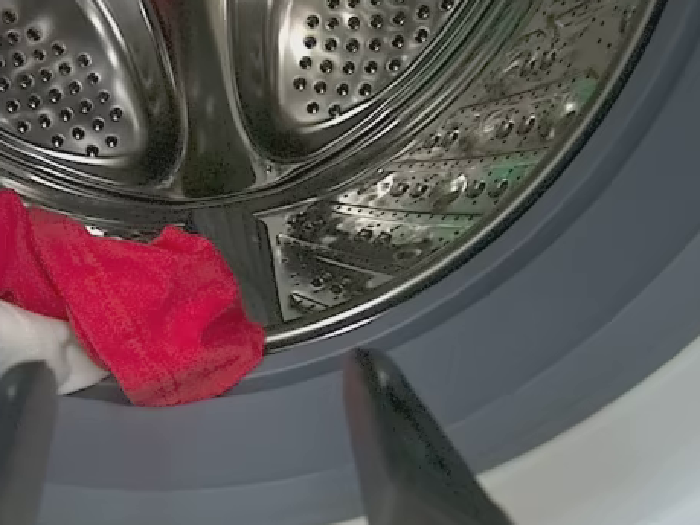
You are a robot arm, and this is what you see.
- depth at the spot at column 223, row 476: 22cm
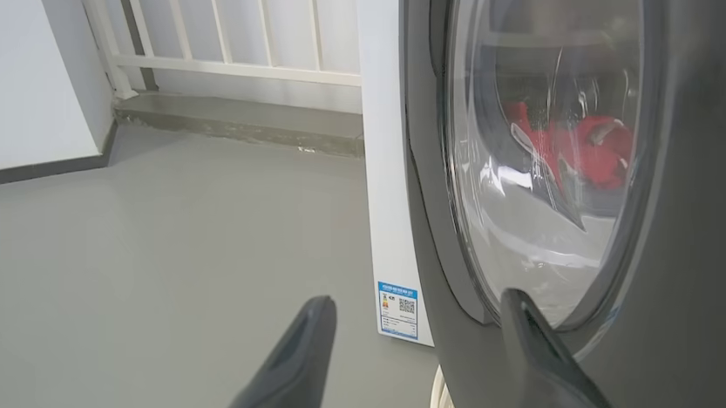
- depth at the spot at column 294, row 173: 125cm
